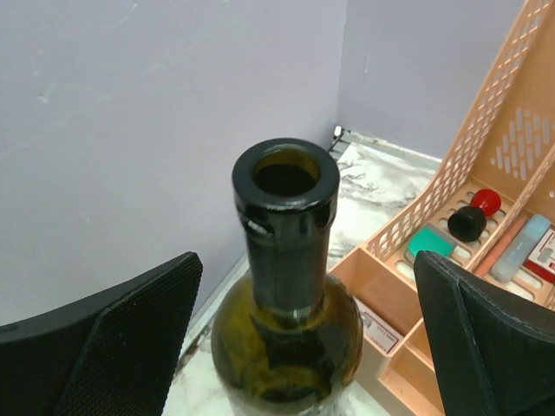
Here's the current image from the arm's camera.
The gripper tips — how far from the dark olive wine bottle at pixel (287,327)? 0.027 metres
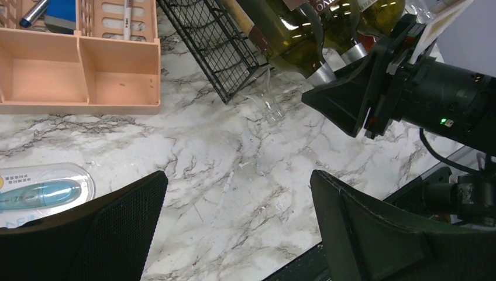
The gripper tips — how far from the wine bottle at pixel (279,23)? 0.181 metres
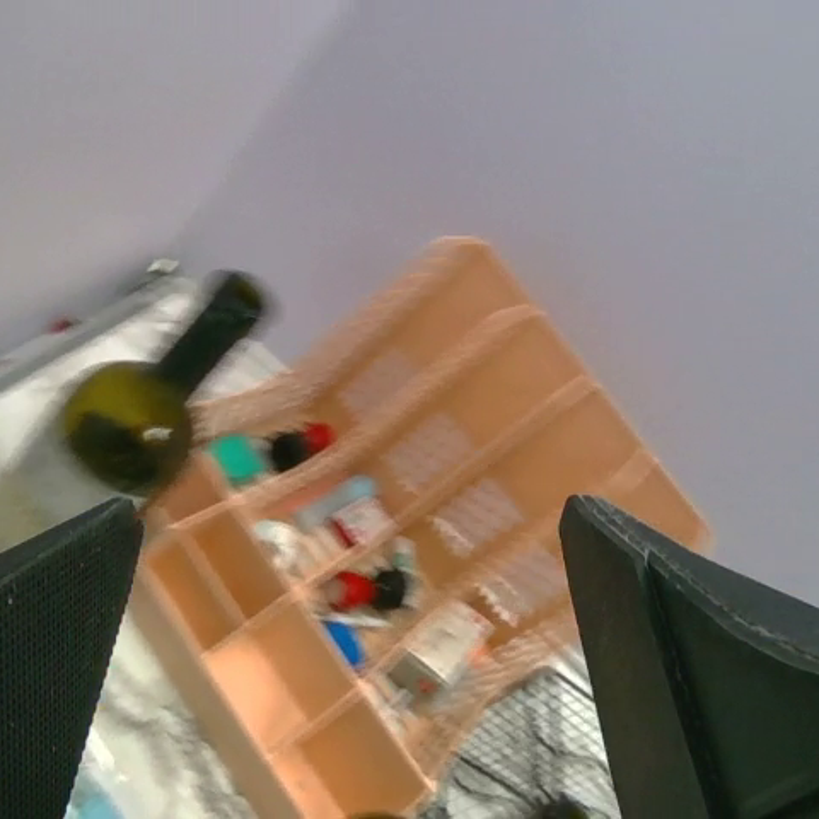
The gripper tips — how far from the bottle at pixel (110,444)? 0.239 metres
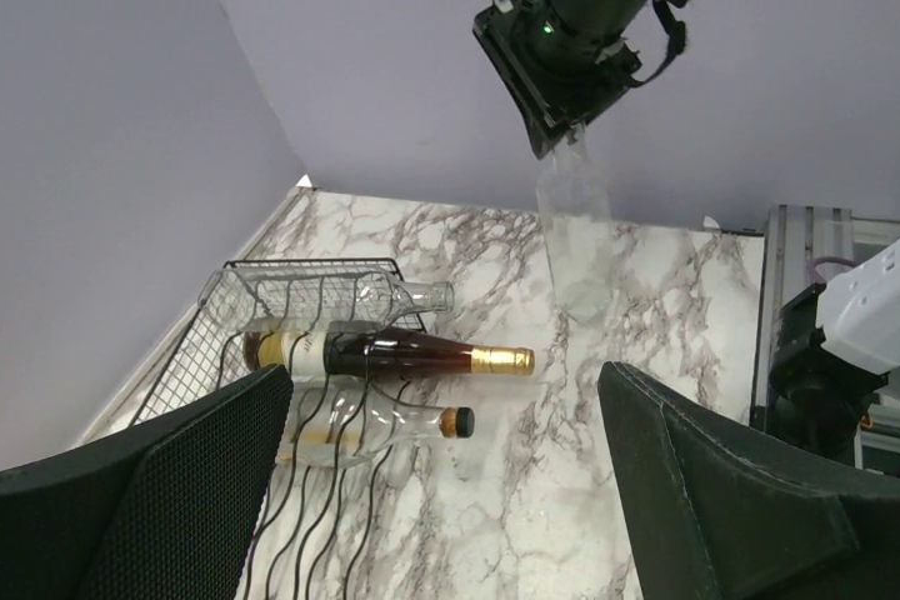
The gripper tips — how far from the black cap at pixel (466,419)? 0.360 metres
